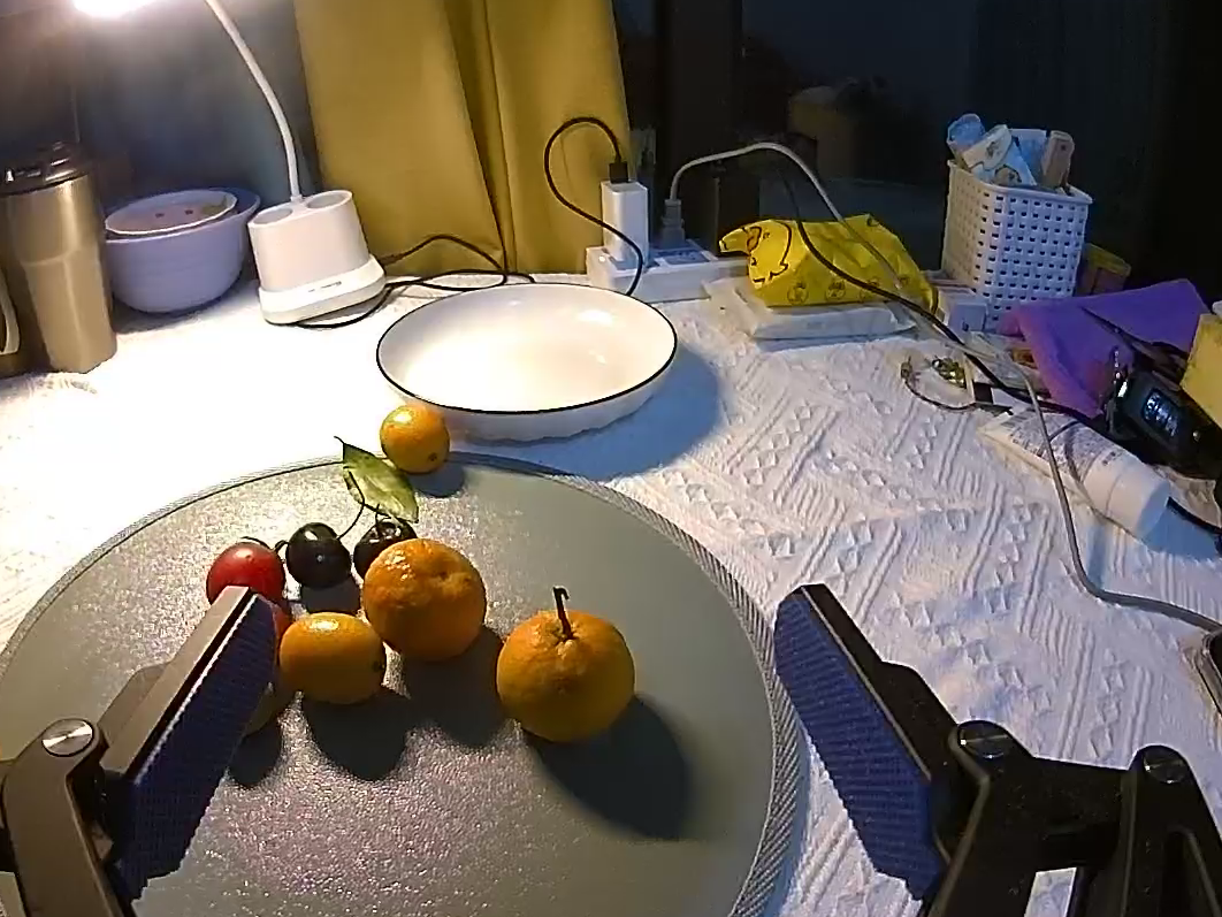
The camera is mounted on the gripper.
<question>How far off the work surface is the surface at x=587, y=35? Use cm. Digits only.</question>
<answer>19.8</answer>
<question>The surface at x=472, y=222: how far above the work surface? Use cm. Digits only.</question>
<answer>4.1</answer>
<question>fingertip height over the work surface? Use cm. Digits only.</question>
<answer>10.9</answer>
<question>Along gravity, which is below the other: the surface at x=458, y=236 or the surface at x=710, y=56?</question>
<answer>surface at x=458, y=236</answer>
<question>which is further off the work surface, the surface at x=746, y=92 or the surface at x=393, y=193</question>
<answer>surface at x=746, y=92</answer>
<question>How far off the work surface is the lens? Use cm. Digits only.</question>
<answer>20.5</answer>
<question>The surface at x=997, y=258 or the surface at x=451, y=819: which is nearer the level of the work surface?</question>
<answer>surface at x=451, y=819</answer>
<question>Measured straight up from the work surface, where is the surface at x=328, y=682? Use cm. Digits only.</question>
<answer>1.9</answer>
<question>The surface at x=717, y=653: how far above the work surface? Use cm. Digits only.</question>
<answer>0.0</answer>
